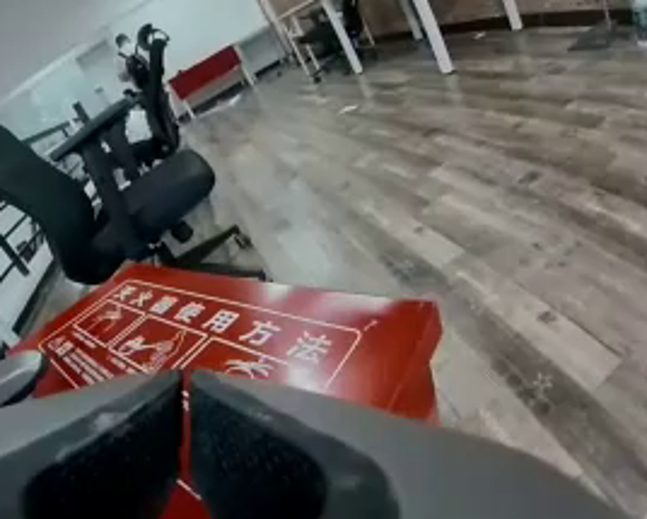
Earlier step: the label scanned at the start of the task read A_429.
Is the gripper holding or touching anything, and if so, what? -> Possibly the red box, but it's unclear
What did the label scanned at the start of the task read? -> The label read A_429.
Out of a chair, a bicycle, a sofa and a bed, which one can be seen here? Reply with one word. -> Chair
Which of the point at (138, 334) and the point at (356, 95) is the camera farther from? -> the point at (356, 95)
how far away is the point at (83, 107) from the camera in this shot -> approximately 4.35 meters
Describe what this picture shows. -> A gripper is in front of a red box with white Chinese lettering, in a room with a wood-look floor, black office chairs and white-legged tables.
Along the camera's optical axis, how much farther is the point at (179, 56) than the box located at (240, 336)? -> approximately 4.53 meters
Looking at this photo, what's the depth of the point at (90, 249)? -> approximately 0.90 meters
